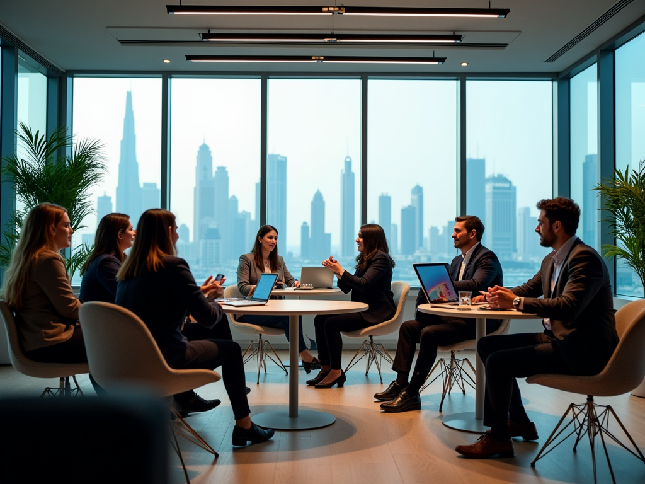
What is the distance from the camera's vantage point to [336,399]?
4398 mm

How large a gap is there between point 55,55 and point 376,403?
528cm

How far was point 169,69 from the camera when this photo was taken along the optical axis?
6996 mm

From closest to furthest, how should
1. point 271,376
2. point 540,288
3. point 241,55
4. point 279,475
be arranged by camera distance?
1. point 279,475
2. point 540,288
3. point 271,376
4. point 241,55

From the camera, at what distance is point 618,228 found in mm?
5422

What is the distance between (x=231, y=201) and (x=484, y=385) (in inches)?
173

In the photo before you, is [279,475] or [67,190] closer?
[279,475]

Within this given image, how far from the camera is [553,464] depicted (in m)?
2.96

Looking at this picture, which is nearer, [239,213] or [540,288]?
[540,288]

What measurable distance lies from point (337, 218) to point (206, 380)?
184 inches

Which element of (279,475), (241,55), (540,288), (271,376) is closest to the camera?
(279,475)

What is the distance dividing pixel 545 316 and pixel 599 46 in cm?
462

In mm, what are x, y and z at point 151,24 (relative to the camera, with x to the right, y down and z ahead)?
(-1705, -2170, 5648)

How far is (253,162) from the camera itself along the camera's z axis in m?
7.18

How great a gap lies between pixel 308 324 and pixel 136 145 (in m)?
3.10

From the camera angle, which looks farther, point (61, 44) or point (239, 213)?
point (239, 213)

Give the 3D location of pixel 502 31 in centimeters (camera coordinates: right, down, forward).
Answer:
(184, -215, 579)

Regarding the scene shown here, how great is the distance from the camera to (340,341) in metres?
4.83

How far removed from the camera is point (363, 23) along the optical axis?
563cm

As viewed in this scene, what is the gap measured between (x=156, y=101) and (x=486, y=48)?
158 inches

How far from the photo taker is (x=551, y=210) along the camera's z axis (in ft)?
10.0

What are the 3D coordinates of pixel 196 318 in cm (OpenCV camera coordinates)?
(-61, 37, 276)

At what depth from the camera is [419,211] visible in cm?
724
